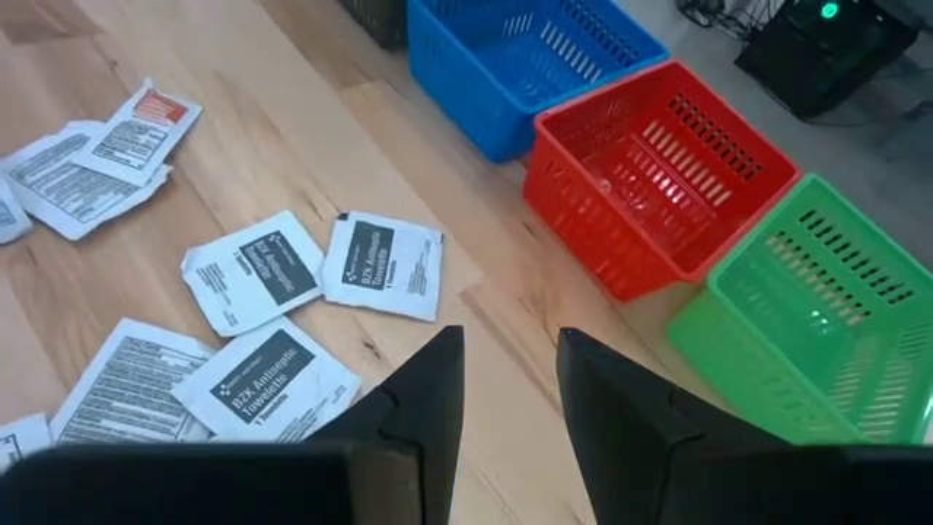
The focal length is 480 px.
The side-to-side move that centers the gripper on the dark label at 264,374 is 3.6 inches to the left.
To line up on the blue bin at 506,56, the camera view shows the gripper should go up.
The approach-axis offset between the TCP and the dark label at 264,374 is 2.6 inches.
The blue bin lies ahead of the gripper tips, along the gripper axis, by 11.4 inches.
For the jaws to point directly at the dark label at 264,374, the camera frame direction is down.
